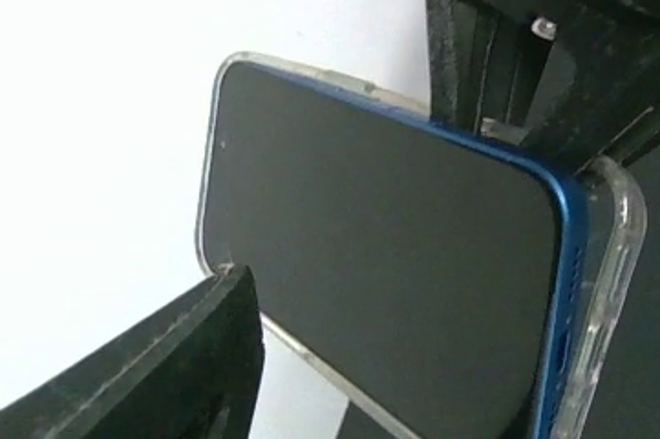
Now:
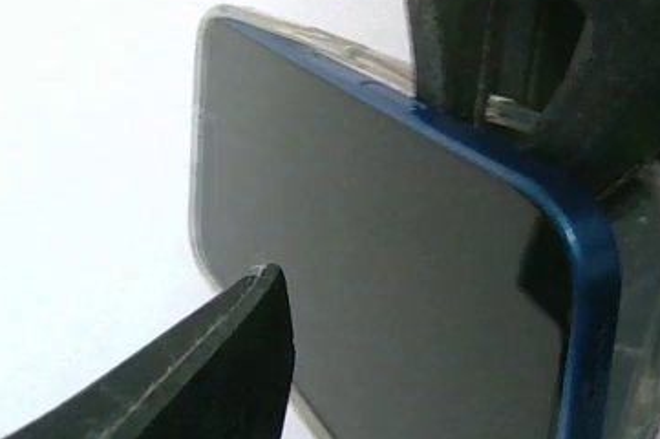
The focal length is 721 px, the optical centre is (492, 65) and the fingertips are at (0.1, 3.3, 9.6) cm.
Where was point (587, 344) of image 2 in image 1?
[571, 262]
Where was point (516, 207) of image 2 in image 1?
[520, 182]
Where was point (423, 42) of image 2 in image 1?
[441, 79]
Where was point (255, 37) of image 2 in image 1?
[281, 76]
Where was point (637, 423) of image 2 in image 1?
[594, 324]
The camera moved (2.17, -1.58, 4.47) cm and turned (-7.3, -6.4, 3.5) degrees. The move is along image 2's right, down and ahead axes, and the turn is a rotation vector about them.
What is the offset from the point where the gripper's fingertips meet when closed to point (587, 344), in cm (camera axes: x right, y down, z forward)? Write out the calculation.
In image 1: (571, 262)
Lens distortion: small
Corrected for the turn = (571, 262) rotated by (7.3, 6.4, -3.5) degrees = (660, 161)
Disparity in y = 161 - 344 = -183 px
Pixels from centre = 161 - 65 = 96 px
Depth = (focal length * move down - pixels from centre * move ahead) / disparity = (721 * (-1.58) - 96 * 4.47) / (-183) = (-1139.18 - 429.12) / (-183) = -1568.3 / (-183) = 8.6 cm
Right of the camera = (x - centre x) * depth / focal length = (587 - 492) * 8.6 / 721 = 1.1 cm
Down from the camera = (y - centre y) * depth / focal length = (344 - 65) * 8.6 / 721 = 3.3 cm
From the fingertips = (right, down, depth) - fingertips = (1.1, 3.3, 8.6) - (0.1, 3.3, 9.6) = (1.0, 0.0, -1.0) cm
Would closing now pinch that exact spot? yes
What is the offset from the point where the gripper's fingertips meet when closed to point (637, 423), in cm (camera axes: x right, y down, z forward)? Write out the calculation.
In image 1: (594, 324)
Lens distortion: small
Corrected for the turn = (594, 324) rotated by (7.3, 6.4, -3.5) degrees = (685, 220)
Disparity in y = 220 - 423 = -203 px
Pixels from centre = 220 - 65 = 155 px
Depth = (focal length * move down - pixels from centre * move ahead) / disparity = (721 * (-1.58) - 155 * 4.47) / (-203) = (-1139.18 - 692.85) / (-203) = -1832.03 / (-203) = 9.0 cm
Right of the camera = (x - centre x) * depth / focal length = (637 - 492) * 9.0 / 721 = 1.8 cm
Down from the camera = (y - centre y) * depth / focal length = (423 - 65) * 9.0 / 721 = 4.5 cm
From the fingertips = (right, down, depth) - fingertips = (1.8, 4.5, 9.0) - (0.1, 3.3, 9.6) = (1.7, 1.2, -0.6) cm
Would closing now pinch that exact spot? yes
